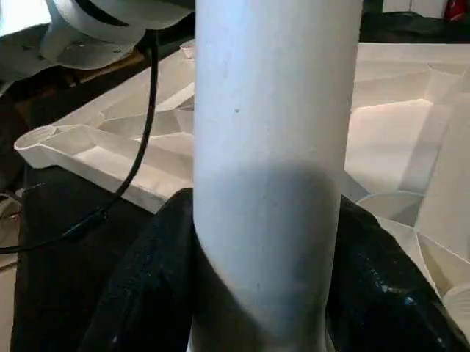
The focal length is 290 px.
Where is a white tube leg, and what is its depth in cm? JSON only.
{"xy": [276, 59], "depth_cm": 6.3}
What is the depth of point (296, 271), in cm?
7.3
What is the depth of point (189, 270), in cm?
7.5
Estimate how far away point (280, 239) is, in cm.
7.0
